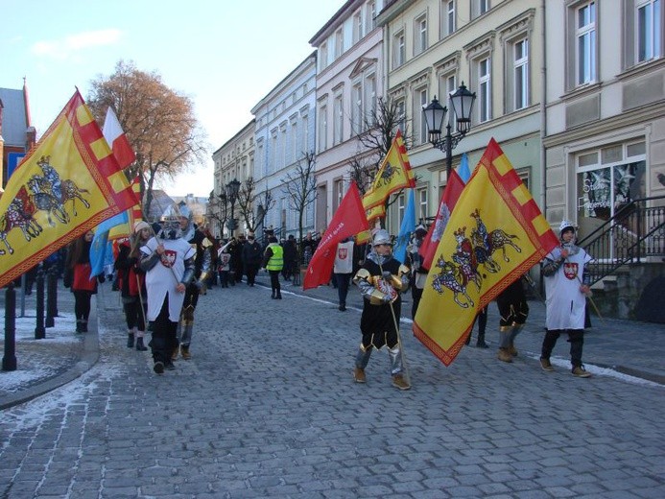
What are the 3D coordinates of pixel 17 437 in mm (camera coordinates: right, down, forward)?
(-2461, 1467, 5723)

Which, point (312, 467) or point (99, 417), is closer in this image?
point (312, 467)

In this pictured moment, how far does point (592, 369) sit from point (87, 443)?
6244 millimetres

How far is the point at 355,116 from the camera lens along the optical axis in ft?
122

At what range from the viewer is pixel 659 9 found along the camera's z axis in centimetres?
1557

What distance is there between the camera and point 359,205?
10.3 metres

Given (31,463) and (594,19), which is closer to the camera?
(31,463)

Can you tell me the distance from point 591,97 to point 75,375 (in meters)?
14.3

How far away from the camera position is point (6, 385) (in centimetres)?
741

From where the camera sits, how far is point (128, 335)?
1132 cm

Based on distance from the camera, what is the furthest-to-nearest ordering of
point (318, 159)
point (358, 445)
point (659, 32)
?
1. point (318, 159)
2. point (659, 32)
3. point (358, 445)

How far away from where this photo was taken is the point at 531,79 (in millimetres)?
20703

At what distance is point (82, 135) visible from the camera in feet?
26.6

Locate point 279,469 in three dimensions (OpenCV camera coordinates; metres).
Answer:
(-0.36, 1.50, 4.98)

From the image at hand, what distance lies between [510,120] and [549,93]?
2.14m

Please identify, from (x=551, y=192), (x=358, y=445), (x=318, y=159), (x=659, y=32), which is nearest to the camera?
(x=358, y=445)

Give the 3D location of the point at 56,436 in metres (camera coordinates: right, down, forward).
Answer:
(-2.18, 1.47, 5.77)

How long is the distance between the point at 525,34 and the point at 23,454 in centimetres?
1946

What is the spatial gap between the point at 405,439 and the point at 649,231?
10.5m

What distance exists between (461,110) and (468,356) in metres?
6.50

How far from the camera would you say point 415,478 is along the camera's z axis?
4805 millimetres

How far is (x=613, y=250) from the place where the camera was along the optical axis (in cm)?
1580

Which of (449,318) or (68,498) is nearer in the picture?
(68,498)
